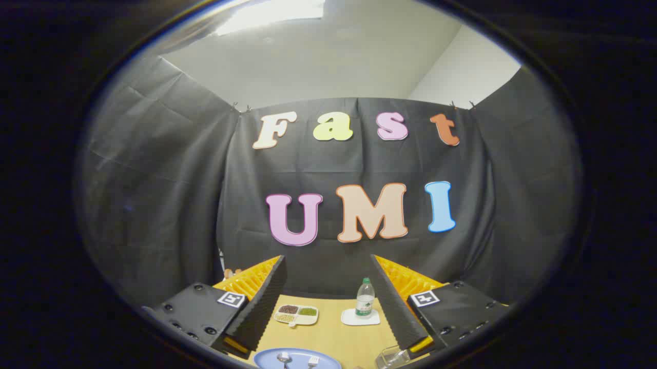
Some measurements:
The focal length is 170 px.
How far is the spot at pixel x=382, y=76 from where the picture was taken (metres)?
approx. 1.749 meters

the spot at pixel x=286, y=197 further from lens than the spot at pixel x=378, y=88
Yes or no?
no

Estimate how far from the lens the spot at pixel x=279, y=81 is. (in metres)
approx. 1.802 meters

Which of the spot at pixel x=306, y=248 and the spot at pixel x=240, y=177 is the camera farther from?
the spot at pixel x=240, y=177

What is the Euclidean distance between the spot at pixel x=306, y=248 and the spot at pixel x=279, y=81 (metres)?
approx. 2.423 meters

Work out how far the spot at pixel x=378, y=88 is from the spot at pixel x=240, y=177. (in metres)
approx. 2.344 meters

